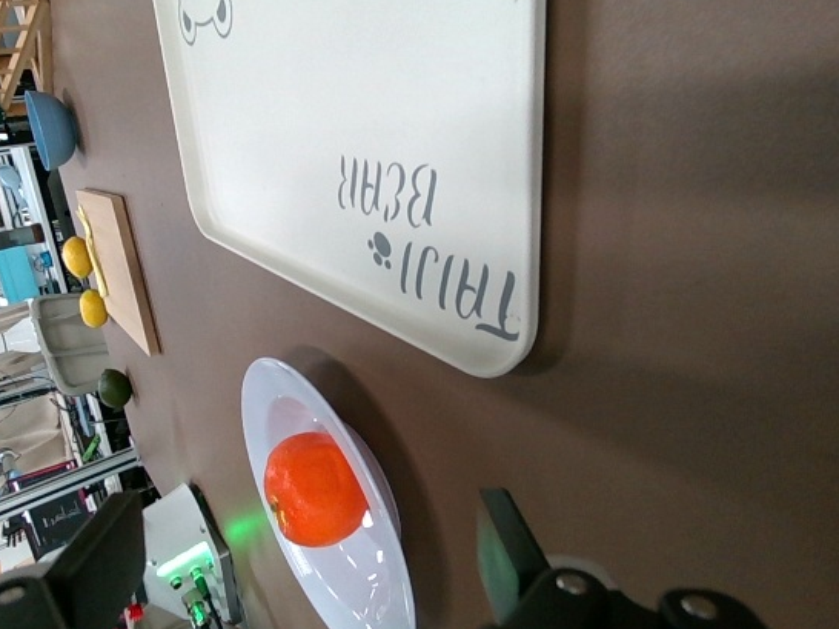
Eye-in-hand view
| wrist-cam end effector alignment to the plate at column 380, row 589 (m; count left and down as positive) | -0.032, +0.167 |
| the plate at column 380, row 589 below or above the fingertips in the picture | below |
